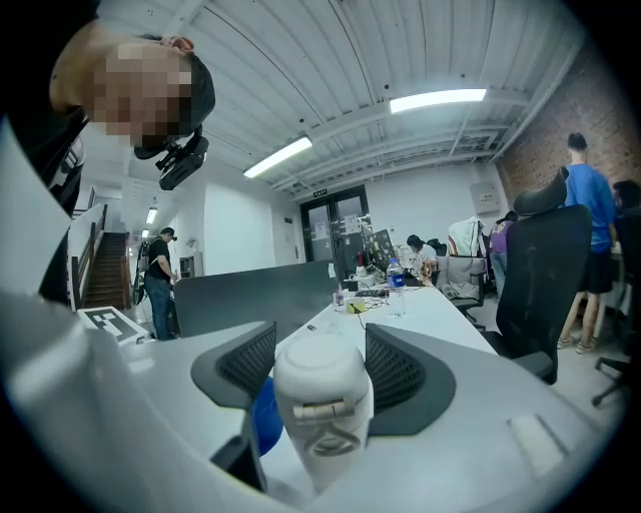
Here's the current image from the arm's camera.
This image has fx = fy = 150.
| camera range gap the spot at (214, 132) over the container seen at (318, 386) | 1.47 m |
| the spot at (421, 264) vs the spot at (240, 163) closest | the spot at (421, 264) |
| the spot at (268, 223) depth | 3.13 m |
